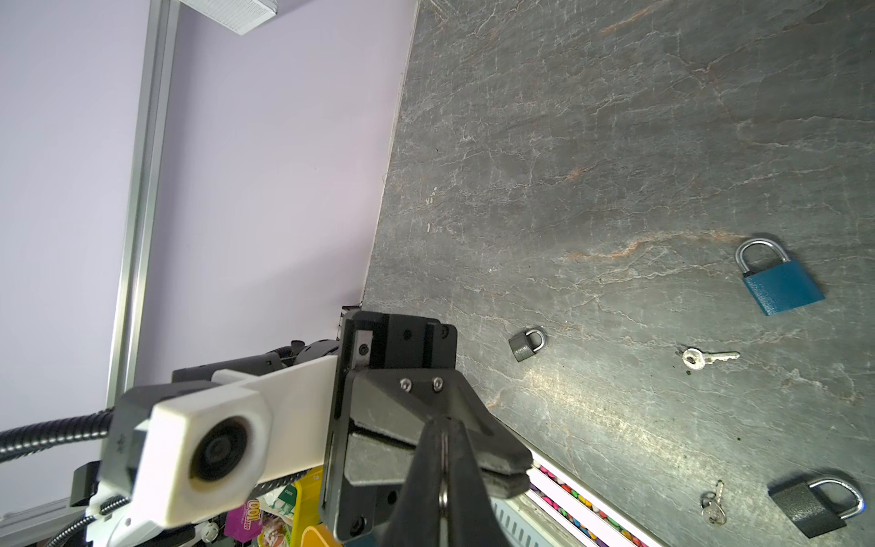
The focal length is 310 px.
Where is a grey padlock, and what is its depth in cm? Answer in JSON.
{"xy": [524, 348], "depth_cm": 42.2}
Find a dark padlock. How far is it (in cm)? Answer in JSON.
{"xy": [806, 509], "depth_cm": 24.8}
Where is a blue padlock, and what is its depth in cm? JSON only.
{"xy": [782, 287], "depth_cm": 26.3}
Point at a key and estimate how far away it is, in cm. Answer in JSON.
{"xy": [697, 358], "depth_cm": 30.7}
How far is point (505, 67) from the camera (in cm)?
48.7
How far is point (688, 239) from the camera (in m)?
0.319
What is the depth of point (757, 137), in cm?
28.9
